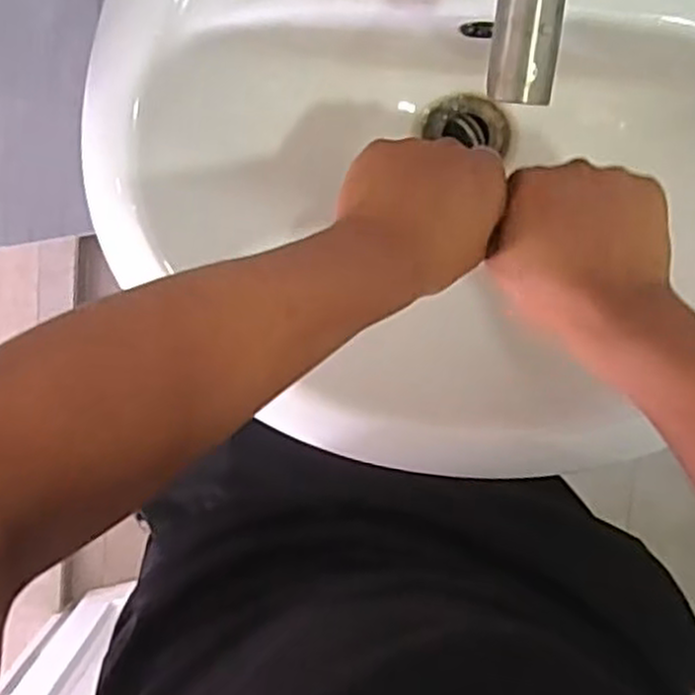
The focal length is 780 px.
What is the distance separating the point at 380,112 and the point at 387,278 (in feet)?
0.758

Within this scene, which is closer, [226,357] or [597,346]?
[226,357]

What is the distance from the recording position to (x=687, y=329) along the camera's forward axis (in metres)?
0.393

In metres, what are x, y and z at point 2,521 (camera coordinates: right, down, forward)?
(-0.098, 0.049, 0.223)

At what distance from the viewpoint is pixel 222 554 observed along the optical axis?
486 millimetres

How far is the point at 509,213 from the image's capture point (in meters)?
0.447

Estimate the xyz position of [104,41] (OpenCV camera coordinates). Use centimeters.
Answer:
(-15.0, -18.8, 46.5)

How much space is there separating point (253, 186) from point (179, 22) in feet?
0.442

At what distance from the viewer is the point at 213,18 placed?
17.98 inches

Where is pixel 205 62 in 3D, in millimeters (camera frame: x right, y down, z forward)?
(-89, -178, 474)

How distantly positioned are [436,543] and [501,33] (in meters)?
0.291

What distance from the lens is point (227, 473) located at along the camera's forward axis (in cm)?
55.0

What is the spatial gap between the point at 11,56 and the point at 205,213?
29.2 centimetres

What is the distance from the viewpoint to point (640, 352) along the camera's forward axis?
384mm

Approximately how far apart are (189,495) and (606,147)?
0.380m

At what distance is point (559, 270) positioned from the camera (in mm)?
426

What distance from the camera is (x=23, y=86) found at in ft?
2.301

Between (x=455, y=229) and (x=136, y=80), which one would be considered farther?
(x=136, y=80)

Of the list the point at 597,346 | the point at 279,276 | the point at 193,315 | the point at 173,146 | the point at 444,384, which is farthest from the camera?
the point at 444,384

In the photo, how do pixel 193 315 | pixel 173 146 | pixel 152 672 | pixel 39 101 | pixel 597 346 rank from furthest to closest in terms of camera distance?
pixel 39 101, pixel 173 146, pixel 152 672, pixel 597 346, pixel 193 315

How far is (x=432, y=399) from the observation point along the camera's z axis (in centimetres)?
57.6

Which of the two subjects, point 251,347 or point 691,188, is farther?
point 691,188

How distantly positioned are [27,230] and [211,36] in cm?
38.0
